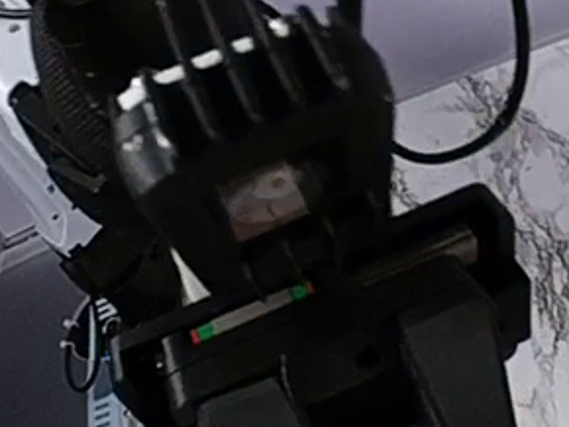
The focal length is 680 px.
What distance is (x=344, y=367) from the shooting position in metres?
0.15

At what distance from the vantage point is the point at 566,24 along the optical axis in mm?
790

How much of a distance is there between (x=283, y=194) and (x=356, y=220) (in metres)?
0.02

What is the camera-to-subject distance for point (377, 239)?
0.15 metres

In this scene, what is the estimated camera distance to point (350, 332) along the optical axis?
0.14 meters

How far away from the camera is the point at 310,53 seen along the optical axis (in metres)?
0.08

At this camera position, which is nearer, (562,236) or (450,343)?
(450,343)

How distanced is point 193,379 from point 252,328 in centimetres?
1.7

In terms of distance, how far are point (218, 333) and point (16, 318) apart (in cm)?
70.8

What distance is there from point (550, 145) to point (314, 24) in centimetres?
60.5

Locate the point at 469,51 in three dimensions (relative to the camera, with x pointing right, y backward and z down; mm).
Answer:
(224, -790, -199)

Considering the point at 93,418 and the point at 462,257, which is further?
the point at 93,418

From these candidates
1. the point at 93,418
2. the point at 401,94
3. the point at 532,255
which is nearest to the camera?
the point at 532,255

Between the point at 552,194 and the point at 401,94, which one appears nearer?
the point at 552,194

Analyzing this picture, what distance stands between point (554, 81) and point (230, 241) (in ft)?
2.20

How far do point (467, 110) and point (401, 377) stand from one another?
23.51 inches

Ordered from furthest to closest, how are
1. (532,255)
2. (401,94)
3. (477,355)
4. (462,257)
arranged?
(401,94)
(532,255)
(462,257)
(477,355)

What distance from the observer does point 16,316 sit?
0.78 metres

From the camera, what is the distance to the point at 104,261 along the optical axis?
0.56m

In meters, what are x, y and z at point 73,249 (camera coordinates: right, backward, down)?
(-0.176, -0.546, 0.030)

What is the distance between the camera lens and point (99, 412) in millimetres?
635

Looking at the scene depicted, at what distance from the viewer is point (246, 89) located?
0.08 metres

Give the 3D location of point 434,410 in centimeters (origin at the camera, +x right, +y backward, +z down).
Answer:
(3.0, -13.3, 4.1)
